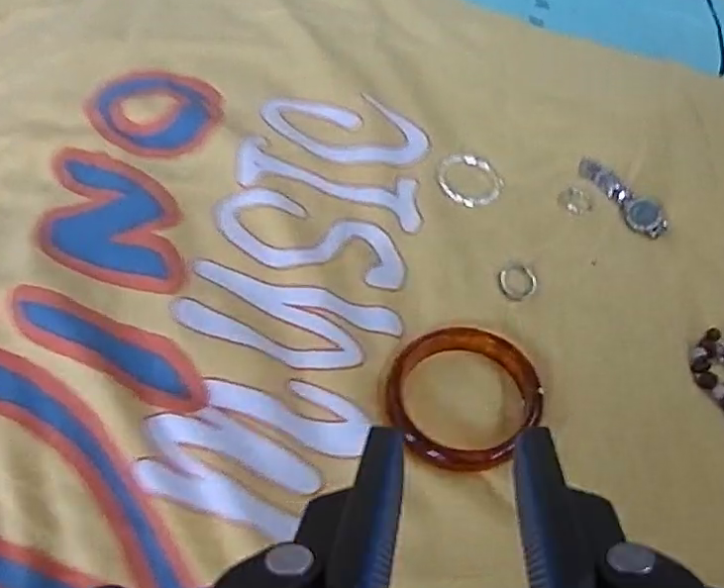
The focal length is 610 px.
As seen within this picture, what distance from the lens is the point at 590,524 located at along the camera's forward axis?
84mm

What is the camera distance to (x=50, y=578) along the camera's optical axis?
227mm

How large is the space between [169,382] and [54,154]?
0.21m

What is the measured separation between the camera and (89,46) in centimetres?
44.6

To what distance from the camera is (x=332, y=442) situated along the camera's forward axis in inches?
10.52

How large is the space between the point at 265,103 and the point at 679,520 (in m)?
0.35

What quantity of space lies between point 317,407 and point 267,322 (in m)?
0.05

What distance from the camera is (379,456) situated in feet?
0.34

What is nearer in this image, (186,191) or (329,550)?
(329,550)

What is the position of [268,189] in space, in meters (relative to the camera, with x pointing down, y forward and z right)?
(-0.060, 0.350, -0.055)

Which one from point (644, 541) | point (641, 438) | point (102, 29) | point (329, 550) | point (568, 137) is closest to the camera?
point (329, 550)

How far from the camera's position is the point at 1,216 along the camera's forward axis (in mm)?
350

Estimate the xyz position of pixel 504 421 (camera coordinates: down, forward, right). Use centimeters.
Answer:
(6.0, 27.7, 6.6)

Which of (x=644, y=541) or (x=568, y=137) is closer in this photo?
(x=644, y=541)

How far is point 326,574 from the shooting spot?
0.08m

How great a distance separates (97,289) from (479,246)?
21.3cm

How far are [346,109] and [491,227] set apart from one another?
0.418 feet

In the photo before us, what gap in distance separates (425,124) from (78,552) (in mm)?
320

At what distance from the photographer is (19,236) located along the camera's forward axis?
0.34 m

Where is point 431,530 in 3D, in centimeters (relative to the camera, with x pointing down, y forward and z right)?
(10.2, 24.7, 2.7)

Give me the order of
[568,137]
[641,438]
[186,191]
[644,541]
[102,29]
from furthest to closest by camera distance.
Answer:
[102,29]
[568,137]
[186,191]
[641,438]
[644,541]

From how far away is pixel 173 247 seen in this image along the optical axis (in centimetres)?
32.6

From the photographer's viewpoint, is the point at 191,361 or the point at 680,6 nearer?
the point at 191,361
